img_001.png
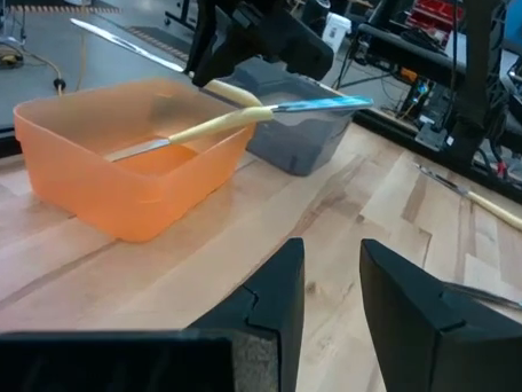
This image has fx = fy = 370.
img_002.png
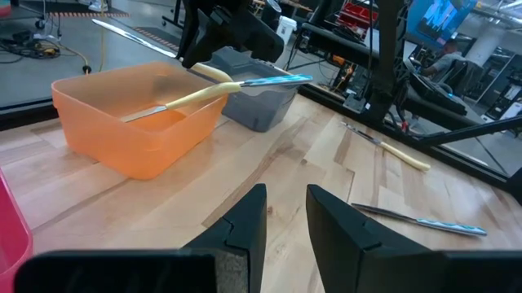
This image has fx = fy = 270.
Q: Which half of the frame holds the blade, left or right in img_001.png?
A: right
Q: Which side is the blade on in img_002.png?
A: right
